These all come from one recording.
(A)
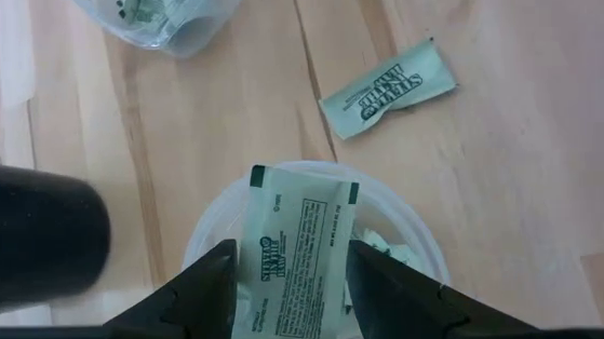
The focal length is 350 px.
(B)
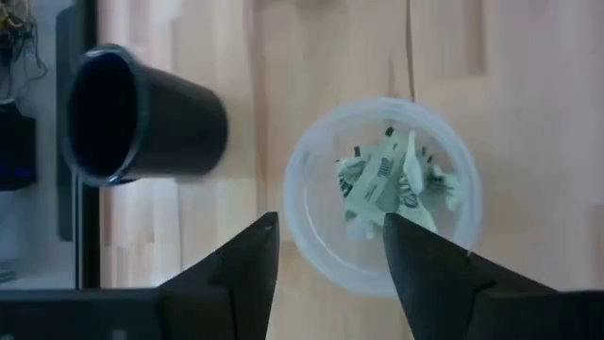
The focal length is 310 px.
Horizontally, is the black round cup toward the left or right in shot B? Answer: left
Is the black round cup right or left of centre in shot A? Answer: left
